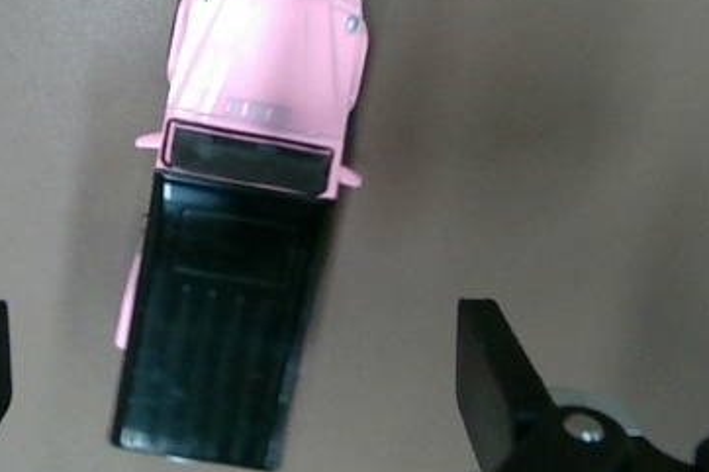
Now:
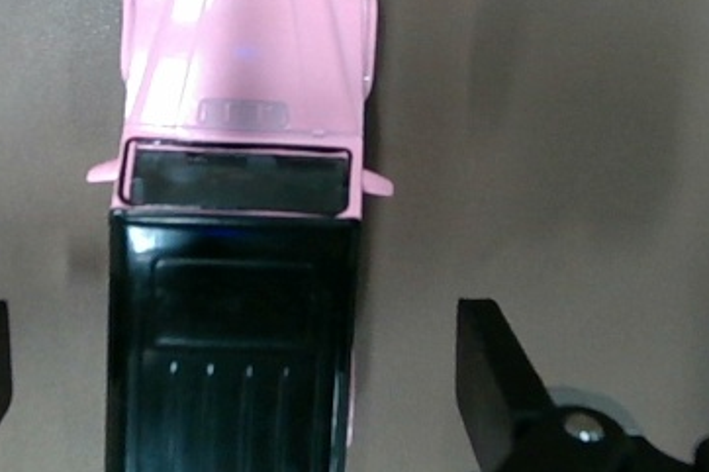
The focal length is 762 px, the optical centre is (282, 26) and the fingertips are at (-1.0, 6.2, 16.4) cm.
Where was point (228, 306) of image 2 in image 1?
[230, 250]
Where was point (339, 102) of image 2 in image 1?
[330, 113]
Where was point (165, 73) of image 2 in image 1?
[202, 74]
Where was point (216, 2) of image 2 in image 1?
[248, 27]
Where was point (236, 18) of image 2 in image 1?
[261, 41]
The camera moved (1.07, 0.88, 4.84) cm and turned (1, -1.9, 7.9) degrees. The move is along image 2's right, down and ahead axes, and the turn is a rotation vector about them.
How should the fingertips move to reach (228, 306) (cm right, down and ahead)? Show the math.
In image 1: (230, 250)
Lens distortion: small
Corrected for the turn = (230, 250) rotated by (-1, 1.9, -7.9) degrees = (287, 268)
Disparity in x = 287 - 228 = 59 px
Pixels from centre = 287 - 282 = 5 px
Depth = (focal length × move right - pixels from centre × move ahead) / disparity = (762 × 1.07 - 5 × 4.84) / 59 = (815.34 - 24.2) / 59 = 791.14 / 59 = 13.4 cm
Right of the camera = (x - centre x) × depth / focal length = (228 - 282) × 13.4 / 762 = -0.9 cm
Down from the camera = (y - centre y) × depth / focal length = (306 - 26) × 13.4 / 762 = 4.9 cm
Offset = (right, down, depth) - fingertips = (-0.9, 4.9, 13.4) - (-1.0, 6.2, 16.4) = (0.1, -1.3, -3.0) cm
Between the fingers? maybe
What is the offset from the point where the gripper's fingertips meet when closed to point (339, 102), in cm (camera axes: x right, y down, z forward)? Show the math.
In image 1: (330, 113)
Lens distortion: small
Corrected for the turn = (330, 113) rotated by (-1, 1.9, -7.9) degrees = (368, 118)
Disparity in x = 368 - 339 = 29 px
Pixels from centre = 368 - 282 = 86 px
Depth = (focal length × move right - pixels from centre × move ahead) / disparity = (762 × 1.07 - 86 × 4.84) / 29 = (815.34 - 416.24) / 29 = 399.1 / 29 = 13.8 cm
Right of the camera = (x - centre x) × depth / focal length = (339 - 282) × 13.8 / 762 = 1.0 cm
Down from the camera = (y - centre y) × depth / focal length = (102 - 26) × 13.8 / 762 = 1.4 cm
Offset = (right, down, depth) - fingertips = (1.0, 1.4, 13.8) - (-1.0, 6.2, 16.4) = (2.0, -4.8, -2.6) cm
Between the fingers? no
